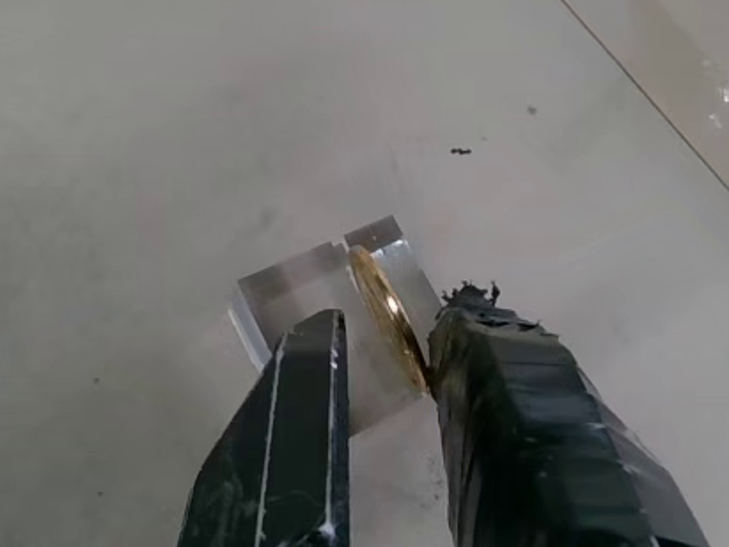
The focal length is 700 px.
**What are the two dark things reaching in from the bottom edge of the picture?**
The gripper's two fingers

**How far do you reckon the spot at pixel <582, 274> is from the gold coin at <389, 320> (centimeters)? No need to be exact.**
6 cm

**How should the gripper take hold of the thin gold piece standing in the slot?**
Pinch it gently by its flat faces

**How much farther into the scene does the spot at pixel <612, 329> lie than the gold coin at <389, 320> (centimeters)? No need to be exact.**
3 cm

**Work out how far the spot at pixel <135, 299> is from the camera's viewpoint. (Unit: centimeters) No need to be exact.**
12 cm

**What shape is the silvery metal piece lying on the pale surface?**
It is a squared-off block with straight edges and a slot cut into it.

